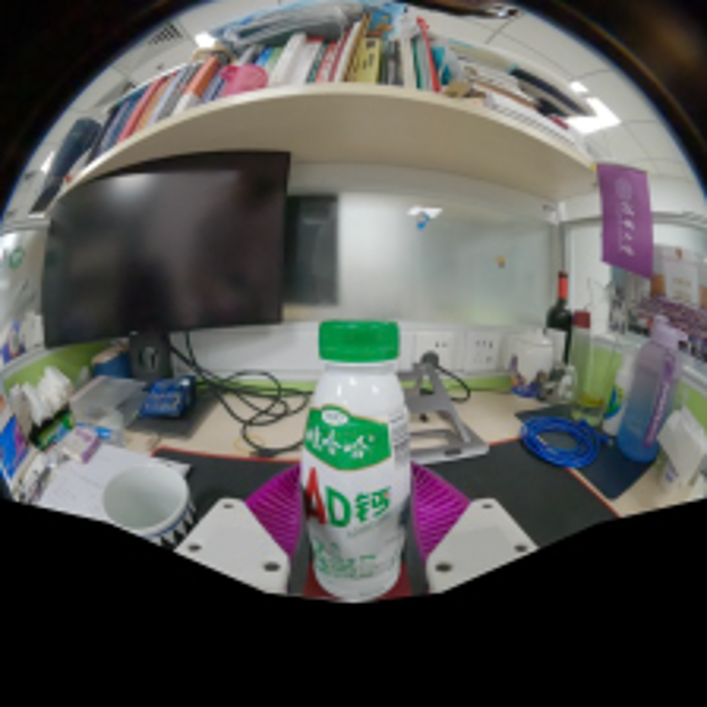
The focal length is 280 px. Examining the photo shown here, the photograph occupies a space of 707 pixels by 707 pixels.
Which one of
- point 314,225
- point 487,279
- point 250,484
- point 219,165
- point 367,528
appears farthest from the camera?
point 487,279

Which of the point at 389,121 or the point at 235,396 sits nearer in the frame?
the point at 389,121

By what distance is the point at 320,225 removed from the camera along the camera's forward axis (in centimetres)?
49.9

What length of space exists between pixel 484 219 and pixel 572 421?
45.9cm

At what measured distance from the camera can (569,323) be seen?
1.557 ft

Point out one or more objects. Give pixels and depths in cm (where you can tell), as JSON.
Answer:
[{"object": "dark monitor", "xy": [168, 247], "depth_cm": 36.0}, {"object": "blue cable", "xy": [566, 446]}, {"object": "clear bottle", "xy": [648, 392]}, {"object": "cluttered desk", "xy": [475, 427], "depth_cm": 42.6}, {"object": "shelf", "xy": [317, 121], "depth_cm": 29.4}, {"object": "white bowl", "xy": [146, 500], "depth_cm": 14.5}]

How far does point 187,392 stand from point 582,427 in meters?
0.711

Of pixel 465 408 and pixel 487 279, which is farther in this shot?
pixel 487 279

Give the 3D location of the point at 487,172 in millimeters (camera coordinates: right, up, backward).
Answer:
(272, 369, -424)

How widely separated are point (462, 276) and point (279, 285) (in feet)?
1.216

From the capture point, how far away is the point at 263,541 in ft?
0.230

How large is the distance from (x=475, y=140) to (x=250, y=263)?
432 mm

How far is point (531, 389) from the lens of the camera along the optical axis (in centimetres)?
48.5

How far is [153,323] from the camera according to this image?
381 mm

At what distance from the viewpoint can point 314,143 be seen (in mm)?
368

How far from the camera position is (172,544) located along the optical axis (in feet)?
0.357

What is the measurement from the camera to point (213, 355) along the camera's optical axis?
20.44 inches

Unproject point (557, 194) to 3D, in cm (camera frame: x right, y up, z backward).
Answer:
(47.7, 37.3, -42.5)
